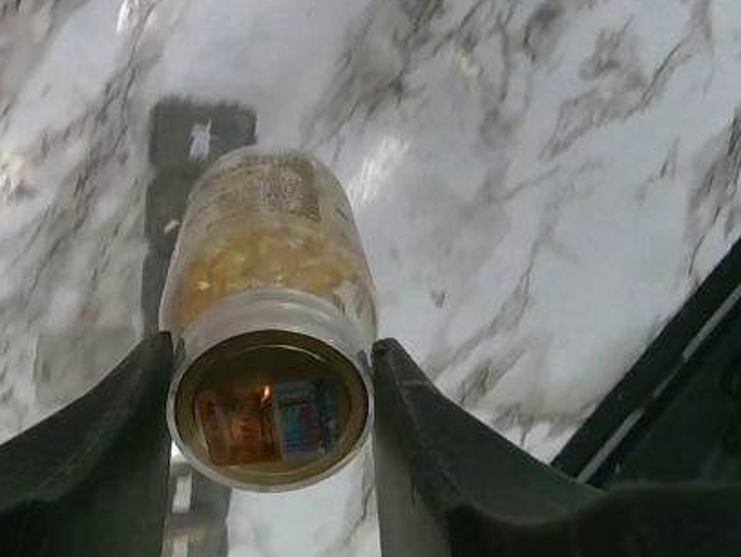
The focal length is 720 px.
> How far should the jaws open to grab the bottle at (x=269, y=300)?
4.7 cm
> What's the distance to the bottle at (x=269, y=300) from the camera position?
13.5 cm
